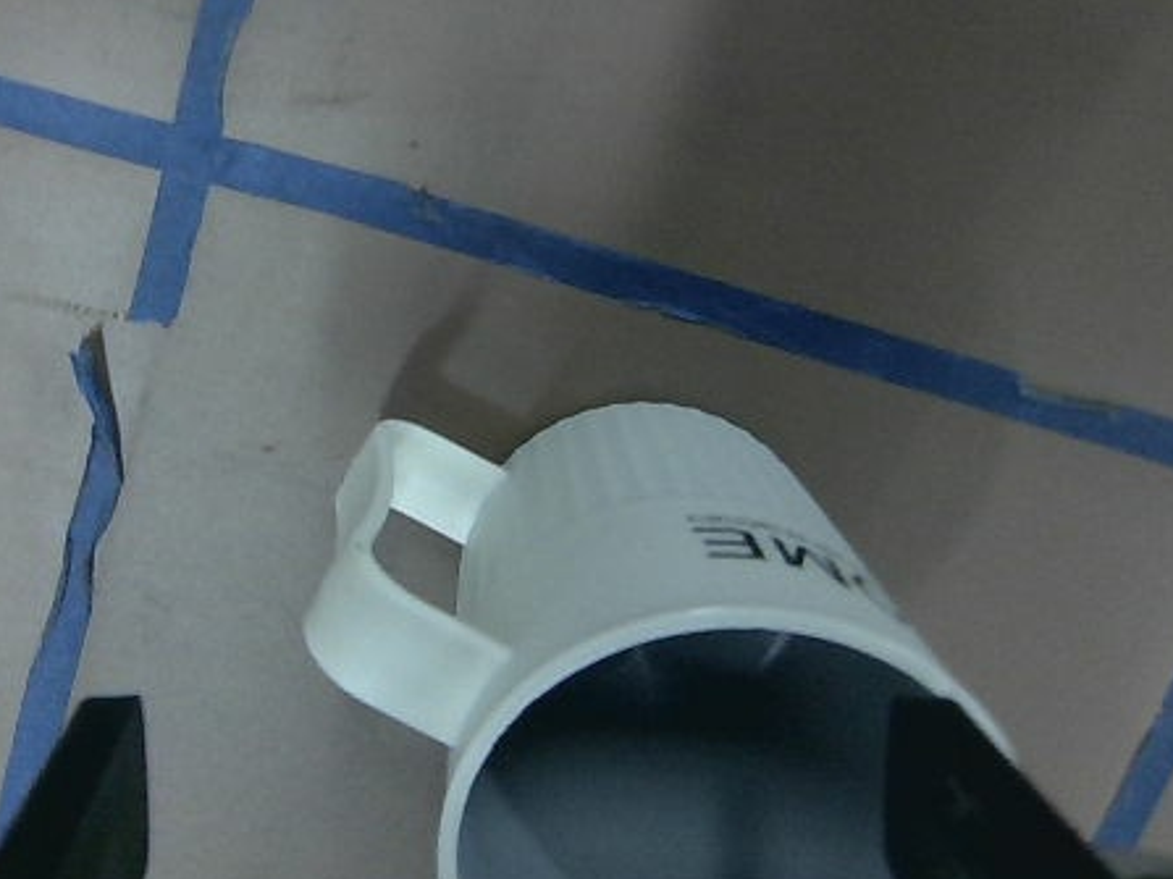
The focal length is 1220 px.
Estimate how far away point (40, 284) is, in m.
0.252
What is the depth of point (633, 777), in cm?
24.9
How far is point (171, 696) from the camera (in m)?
0.274
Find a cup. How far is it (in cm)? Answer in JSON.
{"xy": [659, 678], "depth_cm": 26.3}
